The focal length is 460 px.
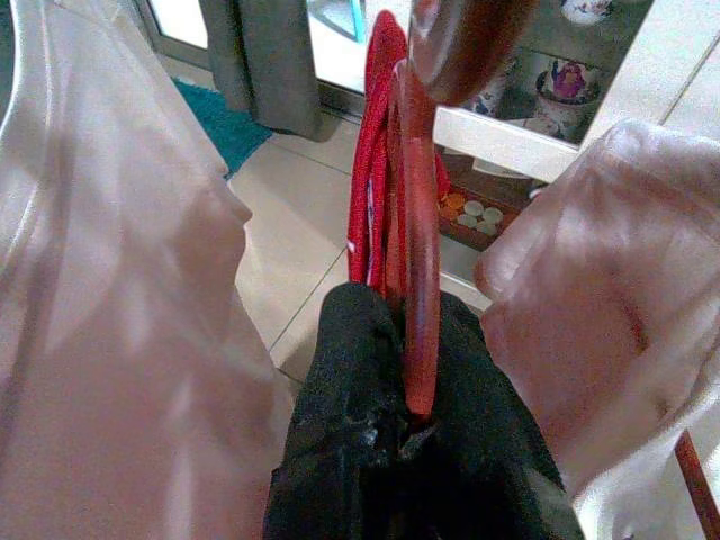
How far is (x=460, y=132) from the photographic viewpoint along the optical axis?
2.022ft

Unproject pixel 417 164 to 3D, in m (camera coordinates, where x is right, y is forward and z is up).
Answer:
(0.008, 0.064, 0.014)

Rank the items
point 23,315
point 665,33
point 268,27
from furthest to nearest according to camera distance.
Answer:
1. point 268,27
2. point 665,33
3. point 23,315

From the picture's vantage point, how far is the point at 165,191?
32.3 centimetres

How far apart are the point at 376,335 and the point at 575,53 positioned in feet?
2.00

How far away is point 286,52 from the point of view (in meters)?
1.03

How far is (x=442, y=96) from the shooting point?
0.199ft

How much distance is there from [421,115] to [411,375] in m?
0.04

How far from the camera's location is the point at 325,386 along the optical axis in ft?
0.21

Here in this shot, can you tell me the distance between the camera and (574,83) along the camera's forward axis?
1.968 ft

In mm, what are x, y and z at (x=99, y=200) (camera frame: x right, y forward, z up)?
(-155, 267, 39)

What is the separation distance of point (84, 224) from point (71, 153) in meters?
0.04

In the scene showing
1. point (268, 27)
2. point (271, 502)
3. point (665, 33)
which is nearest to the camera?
point (271, 502)

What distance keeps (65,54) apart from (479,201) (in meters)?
0.86

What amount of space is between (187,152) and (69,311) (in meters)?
0.16

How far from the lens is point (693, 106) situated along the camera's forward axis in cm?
45.5

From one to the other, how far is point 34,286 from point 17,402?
0.180 feet

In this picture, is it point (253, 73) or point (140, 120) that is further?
point (253, 73)

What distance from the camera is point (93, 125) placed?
266 millimetres

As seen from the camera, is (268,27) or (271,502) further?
(268,27)

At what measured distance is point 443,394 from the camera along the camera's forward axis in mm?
62

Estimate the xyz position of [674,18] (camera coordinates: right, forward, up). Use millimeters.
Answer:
(277, 403, 220)

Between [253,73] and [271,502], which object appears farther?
[253,73]
